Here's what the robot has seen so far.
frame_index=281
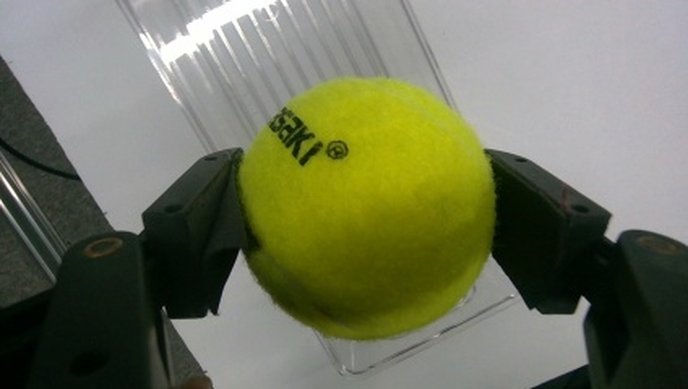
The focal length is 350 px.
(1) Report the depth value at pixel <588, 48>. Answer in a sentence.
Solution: The camera is 0.214 m from pixel <588, 48>.
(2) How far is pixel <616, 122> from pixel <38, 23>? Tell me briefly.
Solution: Roughly 0.351 m.
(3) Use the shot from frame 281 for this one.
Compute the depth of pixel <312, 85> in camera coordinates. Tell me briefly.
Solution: About 0.211 m.
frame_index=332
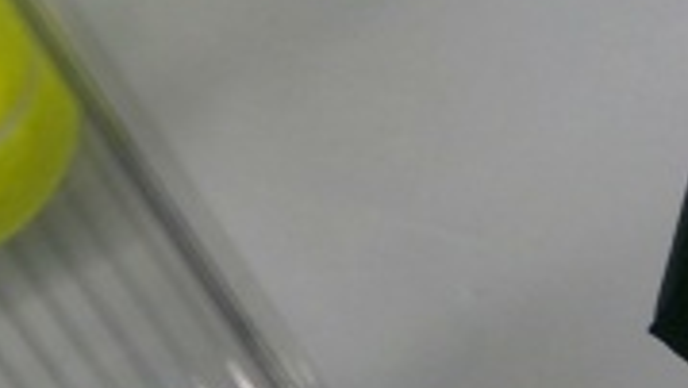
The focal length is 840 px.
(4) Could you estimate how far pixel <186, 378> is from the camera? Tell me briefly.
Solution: About 0.217 m from the camera.
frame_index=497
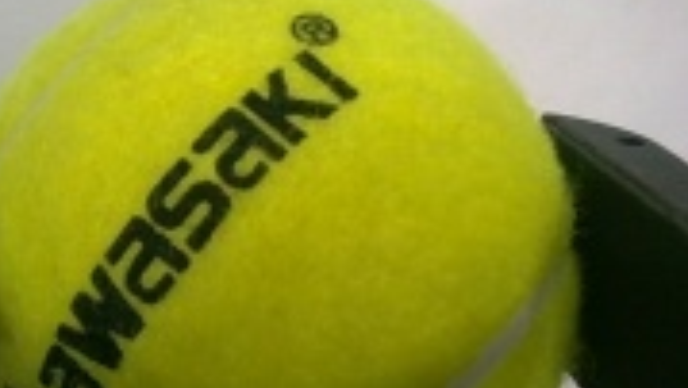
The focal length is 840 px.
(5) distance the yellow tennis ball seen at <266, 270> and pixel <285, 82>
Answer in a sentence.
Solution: I get 0.018 m.
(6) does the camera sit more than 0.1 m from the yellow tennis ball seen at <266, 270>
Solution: no
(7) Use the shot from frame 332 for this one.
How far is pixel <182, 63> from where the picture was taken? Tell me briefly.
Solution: Around 0.206 m.
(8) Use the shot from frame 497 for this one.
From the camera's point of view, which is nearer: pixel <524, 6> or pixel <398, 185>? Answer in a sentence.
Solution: Pixel <398, 185> is closer to the camera.
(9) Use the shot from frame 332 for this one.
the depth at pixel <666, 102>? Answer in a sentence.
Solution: Pixel <666, 102> sits about 0.225 m away.
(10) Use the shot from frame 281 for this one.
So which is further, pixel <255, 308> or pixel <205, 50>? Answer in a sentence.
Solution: Pixel <255, 308> is further away.
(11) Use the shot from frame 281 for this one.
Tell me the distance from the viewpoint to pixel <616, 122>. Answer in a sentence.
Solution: It's roughly 0.223 m from the lens.
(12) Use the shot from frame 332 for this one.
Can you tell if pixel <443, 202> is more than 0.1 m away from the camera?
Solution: yes
